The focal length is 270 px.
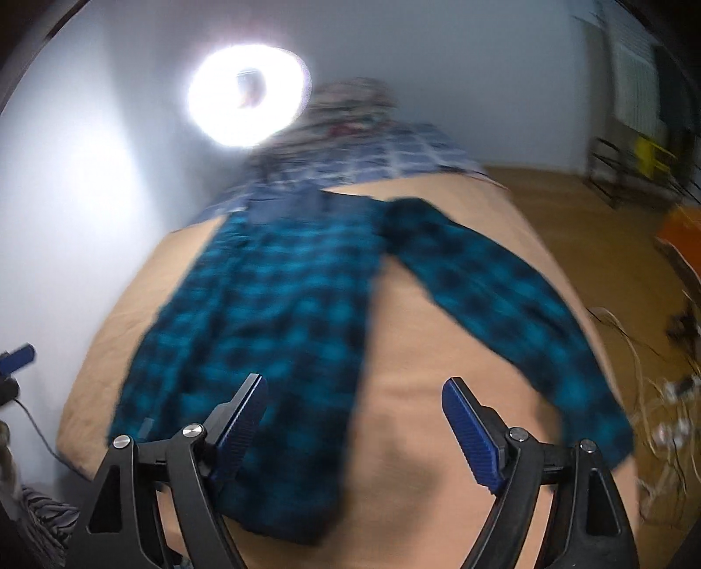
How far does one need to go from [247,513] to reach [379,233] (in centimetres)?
41.8

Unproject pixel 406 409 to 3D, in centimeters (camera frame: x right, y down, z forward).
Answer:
(5.5, 10.3, 24.3)

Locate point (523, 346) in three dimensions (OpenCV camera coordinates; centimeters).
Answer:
(18.6, 4.6, 24.2)

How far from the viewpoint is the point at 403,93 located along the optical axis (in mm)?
1220

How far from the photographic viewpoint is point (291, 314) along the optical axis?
0.341 metres

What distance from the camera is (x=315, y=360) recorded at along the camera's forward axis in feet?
0.941

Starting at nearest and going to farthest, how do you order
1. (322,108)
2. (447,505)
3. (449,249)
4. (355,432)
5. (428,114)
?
(447,505) → (355,432) → (449,249) → (322,108) → (428,114)

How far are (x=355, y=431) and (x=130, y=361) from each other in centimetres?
37.3

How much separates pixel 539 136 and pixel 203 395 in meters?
2.190

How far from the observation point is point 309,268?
407 mm

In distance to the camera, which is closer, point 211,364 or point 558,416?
point 558,416

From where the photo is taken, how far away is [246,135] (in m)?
0.611

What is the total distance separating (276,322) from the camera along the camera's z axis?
33.9 centimetres

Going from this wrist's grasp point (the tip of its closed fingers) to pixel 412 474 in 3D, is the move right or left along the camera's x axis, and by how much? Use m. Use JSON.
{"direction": "right", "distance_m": 0.055}

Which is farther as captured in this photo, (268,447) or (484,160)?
(484,160)

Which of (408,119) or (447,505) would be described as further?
(408,119)

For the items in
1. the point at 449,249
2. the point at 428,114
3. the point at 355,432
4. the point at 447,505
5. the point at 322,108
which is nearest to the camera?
the point at 447,505

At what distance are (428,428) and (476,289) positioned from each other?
0.178m

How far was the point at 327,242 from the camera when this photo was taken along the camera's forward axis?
0.448 m

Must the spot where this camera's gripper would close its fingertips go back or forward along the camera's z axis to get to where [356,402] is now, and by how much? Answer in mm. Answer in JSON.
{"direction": "forward", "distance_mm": 129}

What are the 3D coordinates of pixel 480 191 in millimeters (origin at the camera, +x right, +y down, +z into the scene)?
(297, -253, 521)

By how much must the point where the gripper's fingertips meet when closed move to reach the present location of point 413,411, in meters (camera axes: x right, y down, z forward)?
(0.060, 0.068, 0.110)

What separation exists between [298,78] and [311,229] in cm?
50.6

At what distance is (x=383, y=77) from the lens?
1151 millimetres

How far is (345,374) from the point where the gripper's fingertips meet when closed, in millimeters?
150

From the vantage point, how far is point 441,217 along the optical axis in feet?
1.331

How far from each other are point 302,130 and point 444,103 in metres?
0.930
